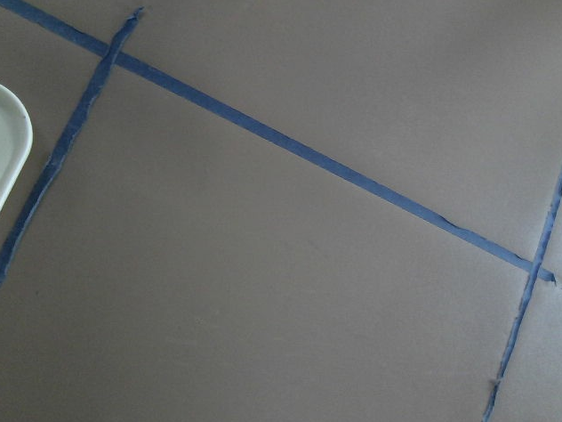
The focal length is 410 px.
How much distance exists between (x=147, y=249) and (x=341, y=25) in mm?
232

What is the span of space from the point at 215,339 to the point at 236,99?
0.177m

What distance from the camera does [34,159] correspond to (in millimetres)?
270

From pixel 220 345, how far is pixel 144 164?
140mm

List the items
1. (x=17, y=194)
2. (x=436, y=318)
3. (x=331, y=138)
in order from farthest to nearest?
(x=436, y=318) → (x=331, y=138) → (x=17, y=194)

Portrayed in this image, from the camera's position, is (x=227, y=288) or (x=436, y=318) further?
(x=436, y=318)

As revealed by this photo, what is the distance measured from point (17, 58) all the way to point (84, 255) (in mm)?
135

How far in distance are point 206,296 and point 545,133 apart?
13.67 inches

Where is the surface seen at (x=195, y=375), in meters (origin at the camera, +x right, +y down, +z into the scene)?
(-0.061, 0.117, 0.294)

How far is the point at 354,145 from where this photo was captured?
13.19 inches

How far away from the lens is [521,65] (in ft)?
1.270

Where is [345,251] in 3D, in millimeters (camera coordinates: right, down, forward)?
(51, 32, 330)

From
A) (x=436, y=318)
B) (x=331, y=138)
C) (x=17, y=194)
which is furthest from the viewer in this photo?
(x=436, y=318)

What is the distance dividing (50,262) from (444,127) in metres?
0.324

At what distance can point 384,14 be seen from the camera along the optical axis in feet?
1.139

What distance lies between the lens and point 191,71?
0.985 feet

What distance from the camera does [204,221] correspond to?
0.982 ft

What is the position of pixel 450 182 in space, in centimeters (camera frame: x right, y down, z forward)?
(14.7, -2.4, 36.0)

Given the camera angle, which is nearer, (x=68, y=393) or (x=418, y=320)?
(x=68, y=393)

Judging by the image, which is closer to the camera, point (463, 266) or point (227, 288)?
point (227, 288)

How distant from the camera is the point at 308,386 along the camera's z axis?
1.040ft

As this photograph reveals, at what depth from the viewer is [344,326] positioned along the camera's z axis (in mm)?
327

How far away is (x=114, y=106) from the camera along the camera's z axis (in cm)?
28.5
